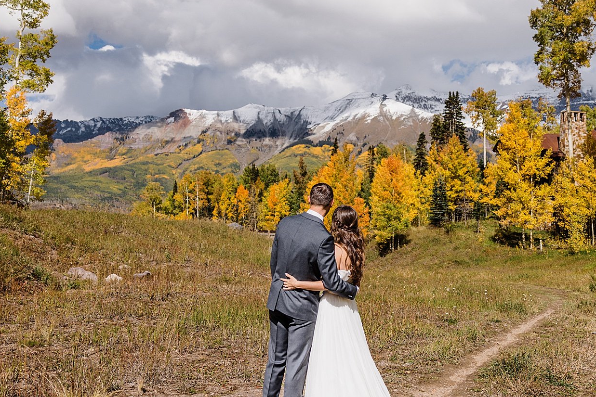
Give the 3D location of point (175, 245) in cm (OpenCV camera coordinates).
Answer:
(-647, 252, 2459)

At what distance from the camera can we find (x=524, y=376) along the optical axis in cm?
704

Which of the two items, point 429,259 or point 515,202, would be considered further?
point 429,259

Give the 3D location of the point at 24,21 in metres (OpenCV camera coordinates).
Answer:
(-16.35, -10.71, 28.28)

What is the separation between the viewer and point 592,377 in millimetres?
7038

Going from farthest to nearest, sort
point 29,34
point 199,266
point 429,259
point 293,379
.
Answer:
point 429,259
point 29,34
point 199,266
point 293,379

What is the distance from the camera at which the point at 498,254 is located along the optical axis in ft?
114

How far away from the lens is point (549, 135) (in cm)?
5092

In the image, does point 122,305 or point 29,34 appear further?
point 29,34

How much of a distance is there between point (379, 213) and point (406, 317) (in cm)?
3383

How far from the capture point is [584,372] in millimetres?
7273

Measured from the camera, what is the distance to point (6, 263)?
1523 cm

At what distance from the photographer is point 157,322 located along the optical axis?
1103cm

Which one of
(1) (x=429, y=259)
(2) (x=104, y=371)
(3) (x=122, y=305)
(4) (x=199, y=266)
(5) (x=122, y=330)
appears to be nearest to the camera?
(2) (x=104, y=371)

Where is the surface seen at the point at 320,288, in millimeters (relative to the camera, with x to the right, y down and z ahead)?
(272, 1014, 5035)

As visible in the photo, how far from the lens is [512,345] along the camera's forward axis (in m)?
9.61

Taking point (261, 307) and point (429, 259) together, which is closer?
point (261, 307)

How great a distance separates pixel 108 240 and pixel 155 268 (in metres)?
4.01

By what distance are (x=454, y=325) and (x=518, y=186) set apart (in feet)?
77.9

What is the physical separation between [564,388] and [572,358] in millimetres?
1668

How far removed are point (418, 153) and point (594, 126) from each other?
79.4 feet

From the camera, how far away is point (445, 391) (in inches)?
269

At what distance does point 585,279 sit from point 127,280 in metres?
20.9
